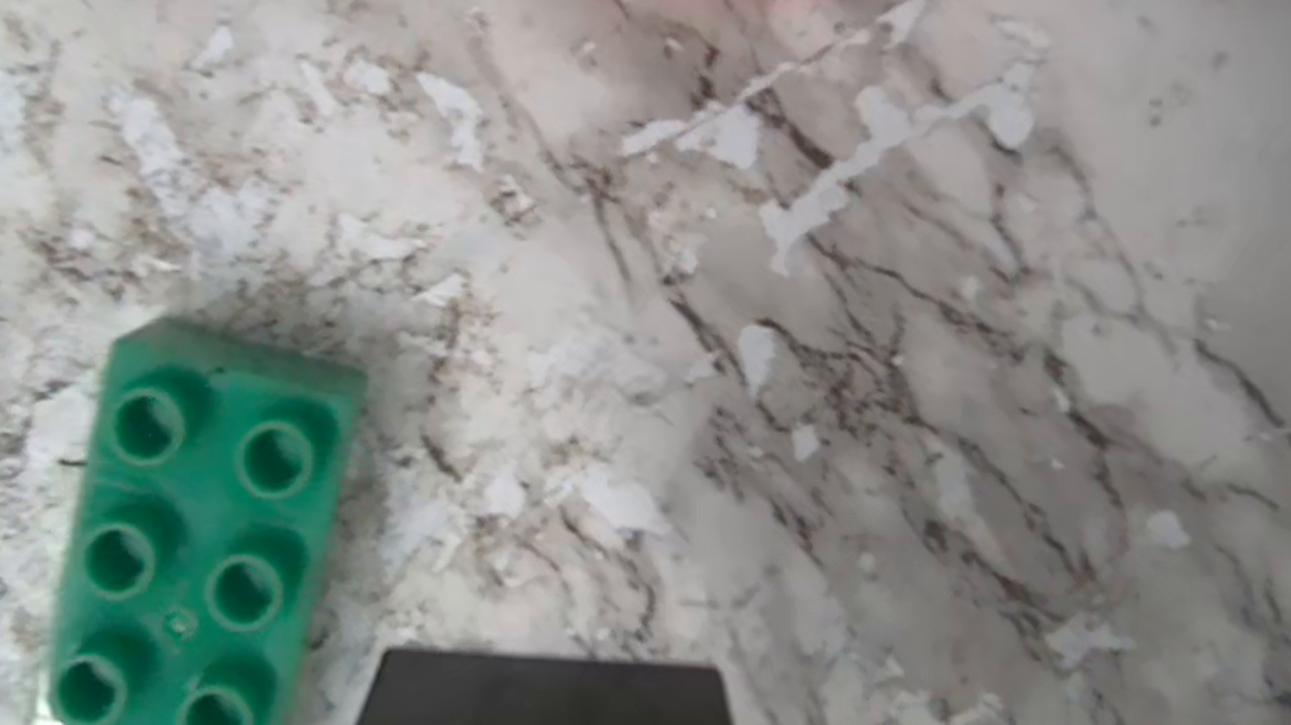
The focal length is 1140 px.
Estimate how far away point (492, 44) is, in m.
0.159
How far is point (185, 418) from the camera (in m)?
0.137
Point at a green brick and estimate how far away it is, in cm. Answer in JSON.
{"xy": [223, 425], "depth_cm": 14.1}
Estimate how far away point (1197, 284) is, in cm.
16.3
